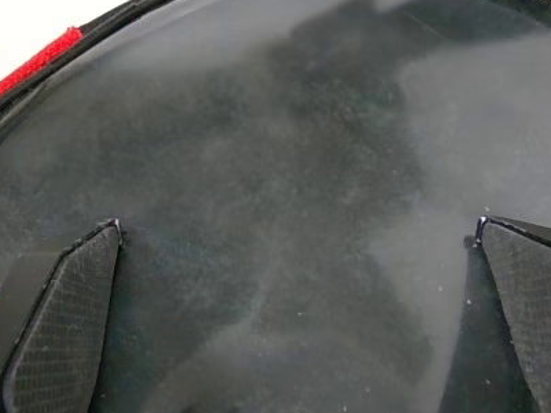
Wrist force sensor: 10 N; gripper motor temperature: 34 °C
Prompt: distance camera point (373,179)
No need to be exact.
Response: About 11 cm.

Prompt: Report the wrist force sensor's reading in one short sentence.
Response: The wrist force sensor reads 10 N.

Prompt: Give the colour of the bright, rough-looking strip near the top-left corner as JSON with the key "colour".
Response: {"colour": "red"}

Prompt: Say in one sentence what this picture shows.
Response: Two dark gripper fingers frame a close-up of a smooth, shiny black surface with a curved edge, with a bit of red and a white background at the upper left.

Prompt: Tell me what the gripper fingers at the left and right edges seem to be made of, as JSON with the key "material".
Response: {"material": "plastic"}

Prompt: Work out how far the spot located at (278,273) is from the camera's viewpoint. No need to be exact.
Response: About 10 cm.

